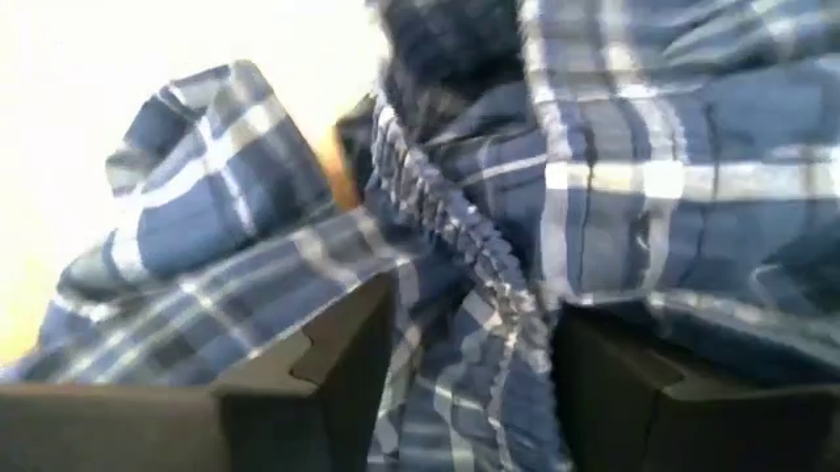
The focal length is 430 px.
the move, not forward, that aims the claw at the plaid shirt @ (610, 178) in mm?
right: 25, up: 38
